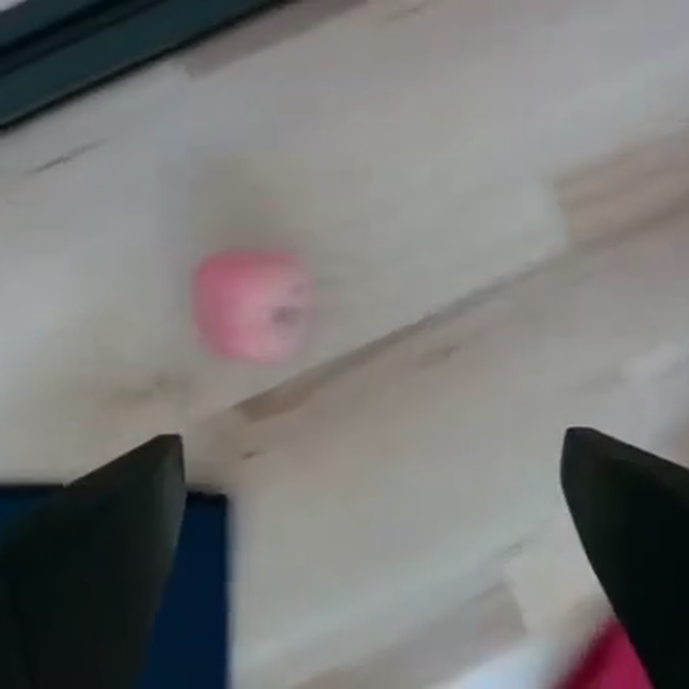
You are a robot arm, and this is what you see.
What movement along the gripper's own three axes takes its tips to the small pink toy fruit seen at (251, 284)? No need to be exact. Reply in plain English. The small pink toy fruit seen at (251, 284) is 3 centimeters left, 2 centimeters up and 5 centimeters forward.
